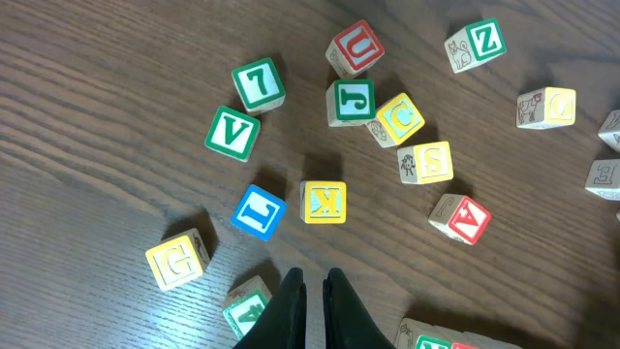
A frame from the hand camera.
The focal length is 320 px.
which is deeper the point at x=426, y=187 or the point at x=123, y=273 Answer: the point at x=426, y=187
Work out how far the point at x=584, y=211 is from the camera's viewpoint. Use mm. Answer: 298 millimeters
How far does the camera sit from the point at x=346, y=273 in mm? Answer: 261 millimeters
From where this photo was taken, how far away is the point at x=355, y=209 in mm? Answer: 262 millimeters
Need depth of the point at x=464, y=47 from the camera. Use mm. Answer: 254 millimeters
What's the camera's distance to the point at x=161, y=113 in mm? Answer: 238 millimeters
